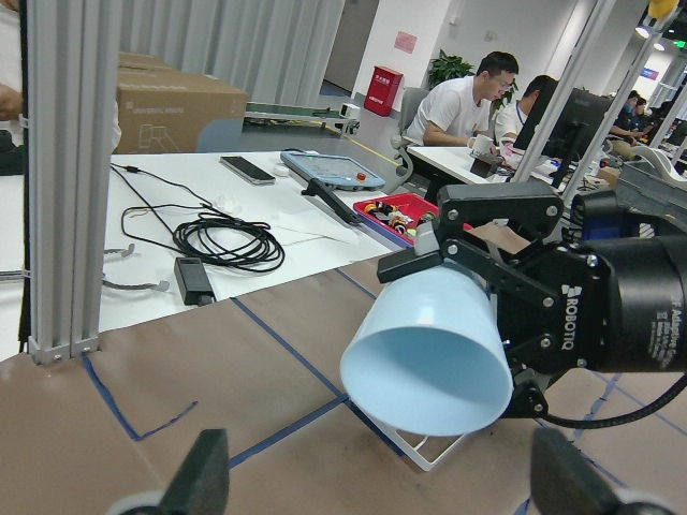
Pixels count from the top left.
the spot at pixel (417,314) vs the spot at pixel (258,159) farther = The spot at pixel (258,159).
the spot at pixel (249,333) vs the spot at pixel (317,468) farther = The spot at pixel (249,333).
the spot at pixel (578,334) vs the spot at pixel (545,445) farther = The spot at pixel (578,334).
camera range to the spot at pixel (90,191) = 47 centimeters.
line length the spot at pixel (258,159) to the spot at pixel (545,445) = 144 centimeters.
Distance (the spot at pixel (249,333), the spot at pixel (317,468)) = 22 centimeters.
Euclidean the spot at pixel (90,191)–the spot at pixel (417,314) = 38 centimeters.
